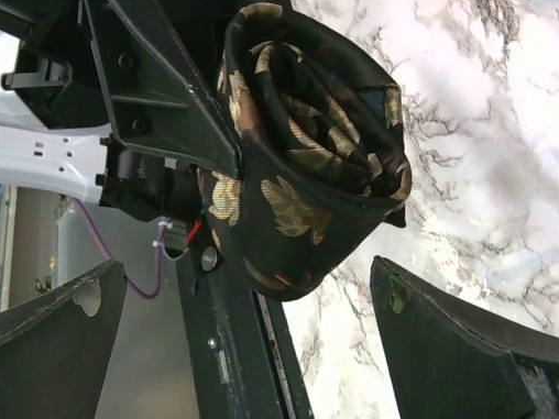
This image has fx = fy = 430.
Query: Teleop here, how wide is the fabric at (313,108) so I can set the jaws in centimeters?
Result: 5.8
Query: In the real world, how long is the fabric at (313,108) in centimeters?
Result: 10.6
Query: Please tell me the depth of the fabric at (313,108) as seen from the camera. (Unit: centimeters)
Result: 17.1
